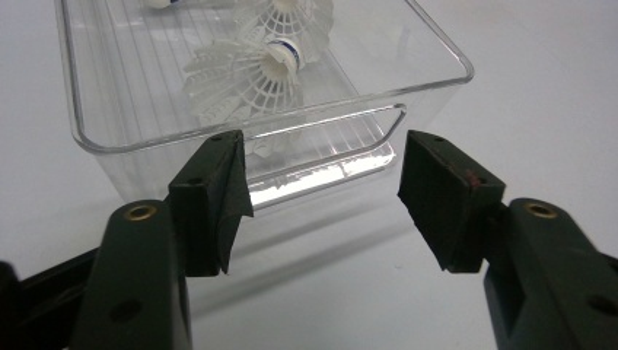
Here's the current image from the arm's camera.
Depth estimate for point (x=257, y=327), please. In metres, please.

0.142 metres.

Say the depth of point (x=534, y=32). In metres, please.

0.340 metres.

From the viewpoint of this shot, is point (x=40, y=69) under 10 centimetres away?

No.

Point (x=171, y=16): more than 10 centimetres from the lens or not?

Yes.

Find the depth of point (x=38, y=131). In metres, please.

0.165 metres.

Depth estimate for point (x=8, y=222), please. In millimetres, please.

141 millimetres.

